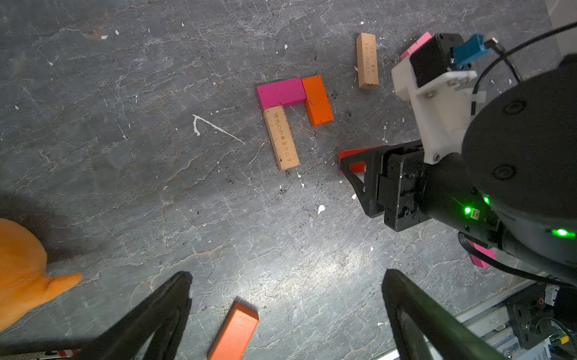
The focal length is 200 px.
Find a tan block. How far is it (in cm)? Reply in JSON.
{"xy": [275, 116], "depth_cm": 25.3}
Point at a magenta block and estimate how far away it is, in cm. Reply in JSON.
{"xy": [283, 93], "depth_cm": 25.8}
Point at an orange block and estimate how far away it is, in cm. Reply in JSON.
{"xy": [235, 335], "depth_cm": 21.5}
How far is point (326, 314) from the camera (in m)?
0.26
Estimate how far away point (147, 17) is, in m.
0.24
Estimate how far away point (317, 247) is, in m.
0.26
